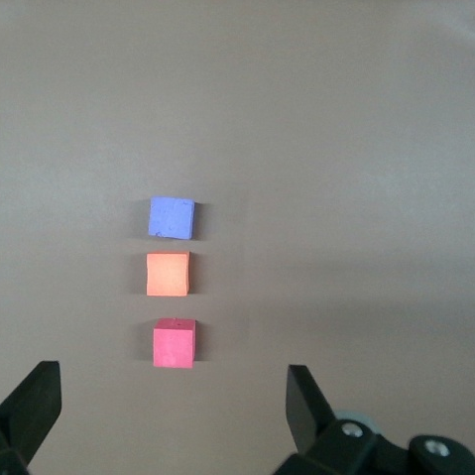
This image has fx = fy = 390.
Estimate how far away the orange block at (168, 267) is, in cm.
57.2
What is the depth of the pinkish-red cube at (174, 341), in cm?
59.7
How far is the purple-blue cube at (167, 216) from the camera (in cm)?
58.5
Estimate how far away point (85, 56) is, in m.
0.616
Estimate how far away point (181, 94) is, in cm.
61.2
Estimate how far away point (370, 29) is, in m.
0.594
